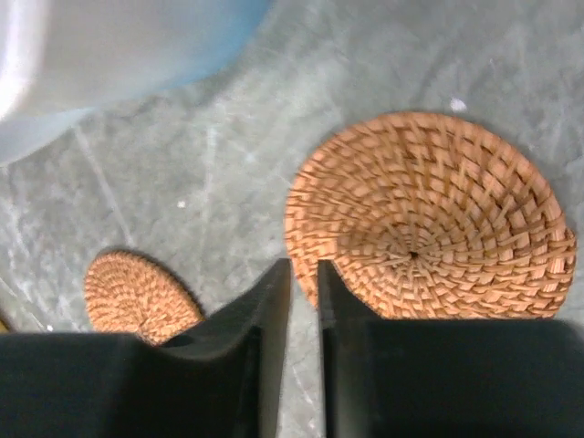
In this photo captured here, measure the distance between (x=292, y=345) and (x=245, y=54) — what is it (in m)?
0.139

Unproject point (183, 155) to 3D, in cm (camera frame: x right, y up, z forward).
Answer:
(-4.9, 2.9, 18.6)

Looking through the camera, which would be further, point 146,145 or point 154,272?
point 154,272

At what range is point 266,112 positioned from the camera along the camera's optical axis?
15.7 centimetres

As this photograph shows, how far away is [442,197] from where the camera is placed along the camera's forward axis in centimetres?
13.6

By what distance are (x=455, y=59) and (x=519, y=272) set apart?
0.248 feet

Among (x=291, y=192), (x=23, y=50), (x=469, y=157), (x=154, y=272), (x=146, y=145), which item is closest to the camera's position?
(x=23, y=50)

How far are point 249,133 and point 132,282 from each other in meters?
0.129

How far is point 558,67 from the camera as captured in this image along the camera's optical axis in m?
0.108

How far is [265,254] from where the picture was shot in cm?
18.7

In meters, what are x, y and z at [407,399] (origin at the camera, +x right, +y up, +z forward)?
(0.012, -0.018, 0.039)

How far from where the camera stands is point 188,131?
0.587 feet

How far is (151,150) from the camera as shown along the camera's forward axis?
0.194 metres

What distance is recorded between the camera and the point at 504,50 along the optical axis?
11.2cm

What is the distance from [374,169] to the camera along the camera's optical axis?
14.3 centimetres

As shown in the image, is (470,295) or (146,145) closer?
(470,295)

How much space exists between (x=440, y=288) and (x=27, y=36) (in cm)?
14.2

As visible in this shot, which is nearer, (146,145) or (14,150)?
(14,150)

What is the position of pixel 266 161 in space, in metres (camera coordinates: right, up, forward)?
(-0.010, 0.024, 0.167)

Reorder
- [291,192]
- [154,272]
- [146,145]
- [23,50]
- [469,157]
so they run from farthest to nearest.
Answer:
1. [154,272]
2. [146,145]
3. [291,192]
4. [469,157]
5. [23,50]

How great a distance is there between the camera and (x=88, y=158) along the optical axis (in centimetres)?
21.7

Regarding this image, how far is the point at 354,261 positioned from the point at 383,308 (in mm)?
25

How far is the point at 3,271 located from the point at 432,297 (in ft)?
1.045
